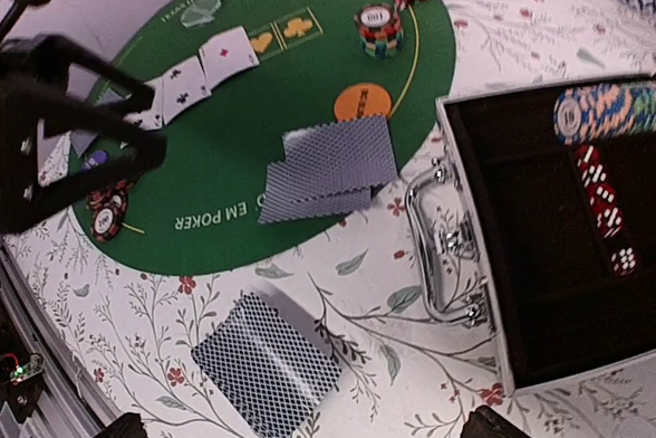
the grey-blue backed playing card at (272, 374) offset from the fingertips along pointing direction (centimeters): 11
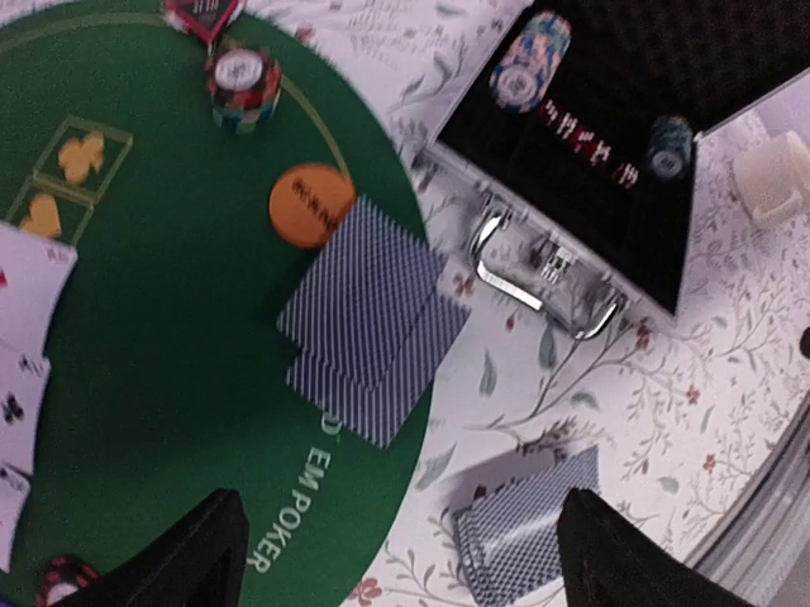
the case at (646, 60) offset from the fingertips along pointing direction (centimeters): 29
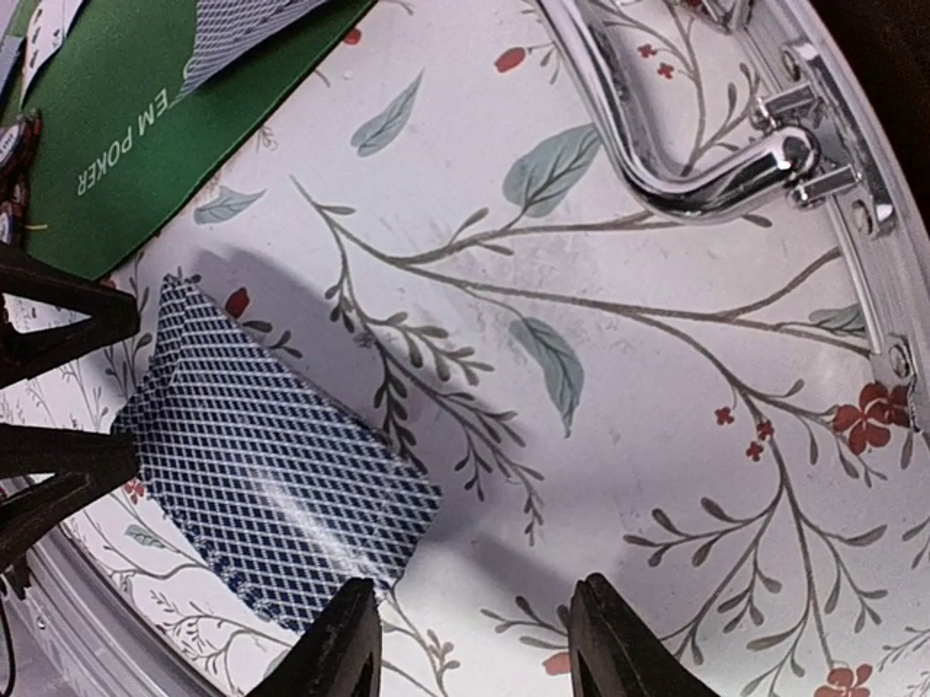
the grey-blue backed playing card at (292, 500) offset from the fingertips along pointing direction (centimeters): 2
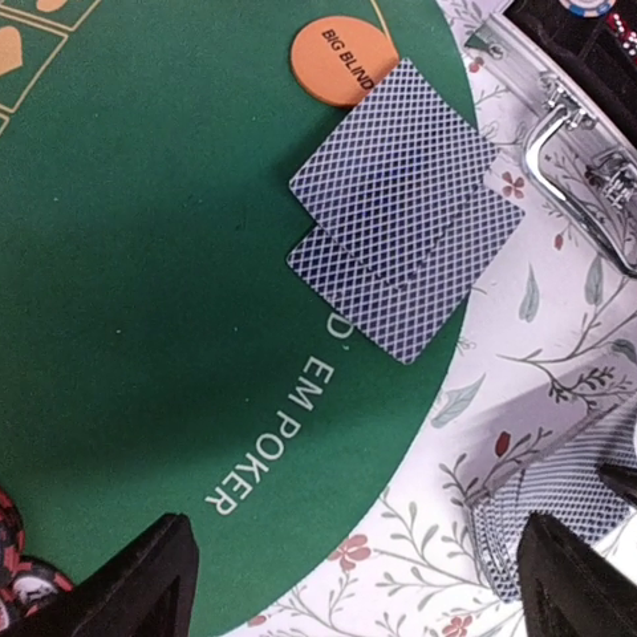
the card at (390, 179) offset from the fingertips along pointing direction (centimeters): 12
